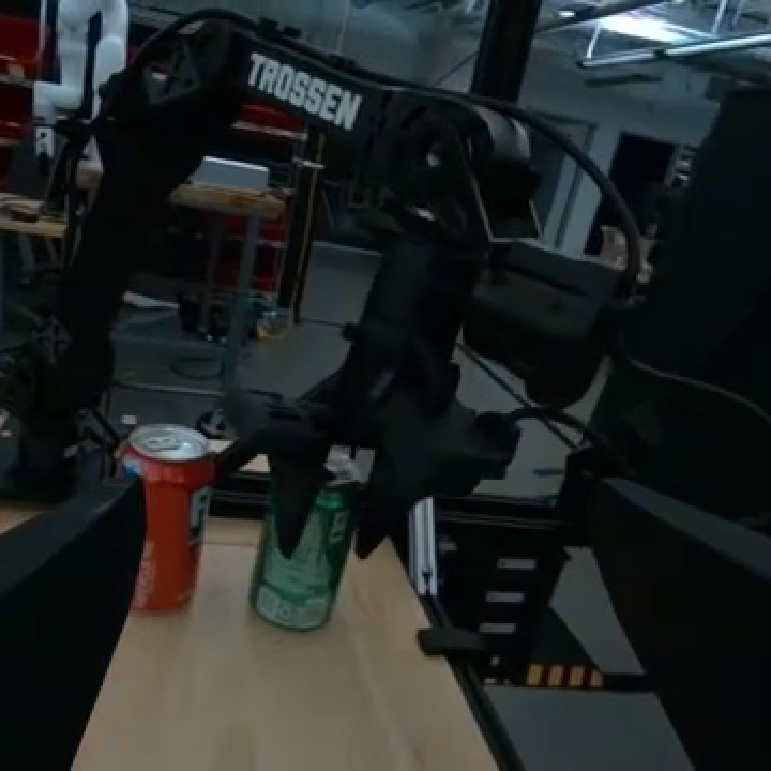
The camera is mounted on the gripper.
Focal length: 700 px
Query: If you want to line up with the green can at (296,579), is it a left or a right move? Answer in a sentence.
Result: With the gripper as reference, the green can at (296,579) sits to the left.
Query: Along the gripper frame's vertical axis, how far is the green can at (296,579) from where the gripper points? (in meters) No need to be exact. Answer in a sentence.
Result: The gripper's vertical error to the green can at (296,579), expressed in its own frame, is 0.23 meters down.
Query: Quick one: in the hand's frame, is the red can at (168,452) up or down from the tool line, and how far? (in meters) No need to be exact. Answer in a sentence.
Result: For the arm to point straight at the red can at (168,452), its up/down shift in the gripper's own frame is 0.14 meters down.
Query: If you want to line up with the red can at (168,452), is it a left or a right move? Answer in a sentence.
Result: With the gripper as reference, the red can at (168,452) sits to the left.
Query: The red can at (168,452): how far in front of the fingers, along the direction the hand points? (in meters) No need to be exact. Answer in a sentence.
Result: Measured along the approach axis, the fingertips are short of the red can at (168,452) by 0.33 meters.
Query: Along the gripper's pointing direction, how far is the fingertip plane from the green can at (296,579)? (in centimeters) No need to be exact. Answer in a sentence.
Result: The approach depth from the fingertips to the green can at (296,579) is about 31 centimeters.
